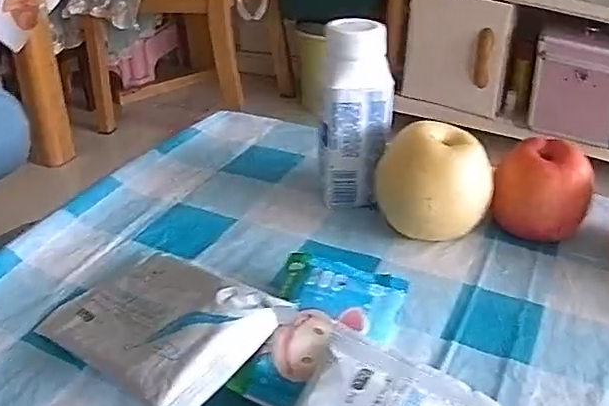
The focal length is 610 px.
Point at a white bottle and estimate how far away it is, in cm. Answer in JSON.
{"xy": [355, 116], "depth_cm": 41.0}
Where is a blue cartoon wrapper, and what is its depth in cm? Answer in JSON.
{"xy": [296, 360], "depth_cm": 30.3}
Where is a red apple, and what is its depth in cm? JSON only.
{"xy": [542, 189], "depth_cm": 38.8}
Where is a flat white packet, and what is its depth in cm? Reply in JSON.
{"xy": [158, 341], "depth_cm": 29.8}
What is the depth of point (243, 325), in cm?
29.9
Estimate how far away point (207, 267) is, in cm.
40.3
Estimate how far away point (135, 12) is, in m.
1.370
